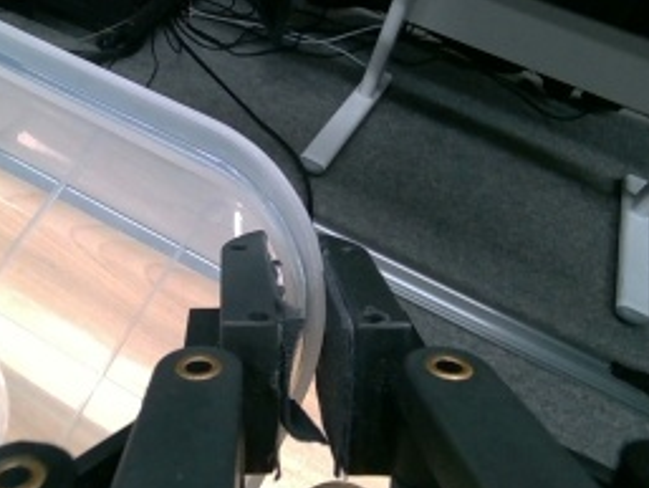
Depth estimate for the spot at pixel column 612, row 228, please. Maybe 149 cm.
Verify: the spot at pixel column 640, row 420 has smaller depth from the camera than the spot at pixel column 536, row 228. (Y/N) Y
Depth of the spot at pixel column 491, row 415 from the viewer? That's 7 cm.
Calculate the distance from the spot at pixel column 536, row 228 to the spot at pixel column 491, row 415. It comes to 144 cm.
What is the distance between the spot at pixel column 463, row 193 and the spot at pixel column 640, row 420, measured point to point? approx 61 cm
What's the distance from my viewpoint to the spot at pixel column 483, row 335? Approximately 120 cm.
